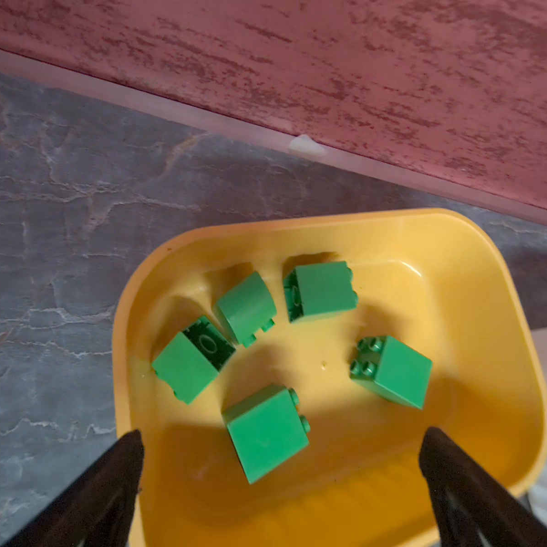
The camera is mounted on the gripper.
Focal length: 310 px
> Distance from the jaw tips to the yellow tub at (477, 303) along the approach axis? Give it in m.
Approximately 0.130 m.
> How far left or right should I steer the arm to line up with the yellow tub at (477, 303)? Give it in m.
Right: 0.147 m.
